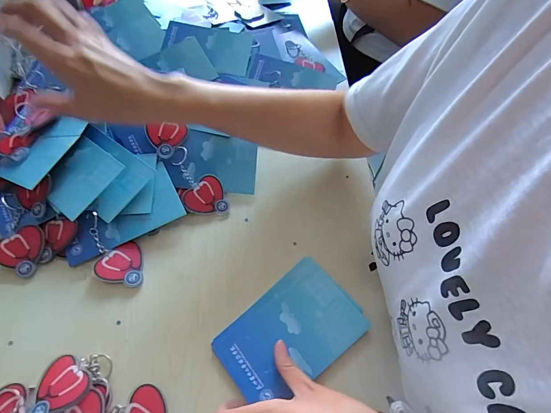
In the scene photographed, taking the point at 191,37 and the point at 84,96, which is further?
the point at 191,37

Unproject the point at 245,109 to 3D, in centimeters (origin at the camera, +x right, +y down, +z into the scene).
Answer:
(-3.2, -10.2, 35.2)

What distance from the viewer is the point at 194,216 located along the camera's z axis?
39.6 centimetres

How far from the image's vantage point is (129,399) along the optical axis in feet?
0.954

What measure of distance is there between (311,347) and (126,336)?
0.598ft

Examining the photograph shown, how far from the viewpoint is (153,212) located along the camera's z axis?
1.251 ft

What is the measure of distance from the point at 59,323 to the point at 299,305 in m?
0.241

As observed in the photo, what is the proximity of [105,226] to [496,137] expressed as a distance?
368 mm

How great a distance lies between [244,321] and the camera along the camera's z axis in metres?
0.333

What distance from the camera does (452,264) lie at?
0.731 ft

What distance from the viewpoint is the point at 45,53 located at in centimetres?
27.1

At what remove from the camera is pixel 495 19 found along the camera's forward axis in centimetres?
21.9

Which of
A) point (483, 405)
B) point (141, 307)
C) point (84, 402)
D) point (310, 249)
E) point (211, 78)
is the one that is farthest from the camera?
point (211, 78)

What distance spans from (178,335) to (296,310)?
4.72 inches

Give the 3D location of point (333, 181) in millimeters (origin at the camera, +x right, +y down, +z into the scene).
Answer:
(76, -33, 446)

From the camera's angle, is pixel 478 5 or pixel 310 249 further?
pixel 310 249

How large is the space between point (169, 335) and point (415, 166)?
0.273 m

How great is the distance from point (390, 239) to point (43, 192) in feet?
1.214

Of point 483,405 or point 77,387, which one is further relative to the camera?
point 77,387

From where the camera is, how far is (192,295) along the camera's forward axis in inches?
13.71

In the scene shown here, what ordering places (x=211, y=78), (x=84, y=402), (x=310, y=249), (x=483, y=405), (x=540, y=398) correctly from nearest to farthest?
1. (x=540, y=398)
2. (x=483, y=405)
3. (x=84, y=402)
4. (x=310, y=249)
5. (x=211, y=78)

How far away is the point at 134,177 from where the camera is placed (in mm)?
389

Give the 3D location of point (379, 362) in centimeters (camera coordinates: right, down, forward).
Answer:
(10.0, 15.1, 32.4)
